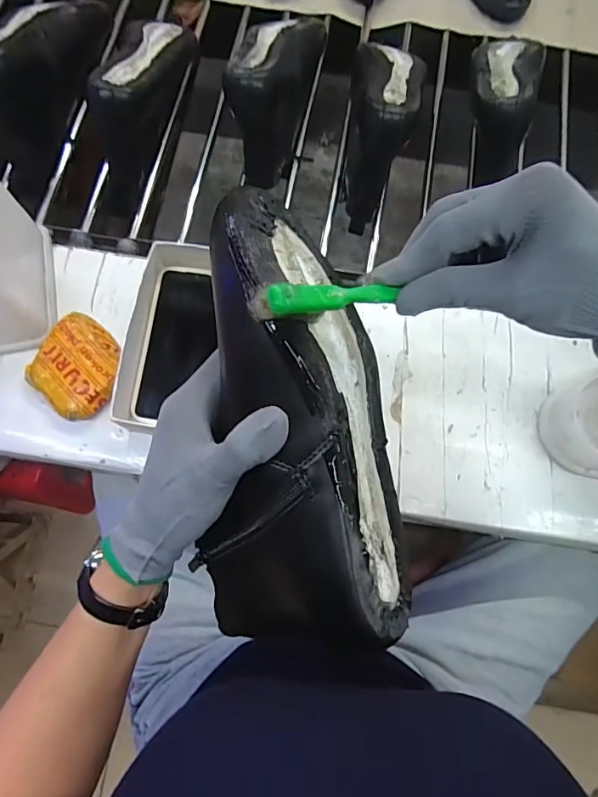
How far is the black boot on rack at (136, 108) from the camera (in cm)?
56.8
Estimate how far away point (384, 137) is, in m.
0.53
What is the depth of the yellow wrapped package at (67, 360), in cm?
47.9
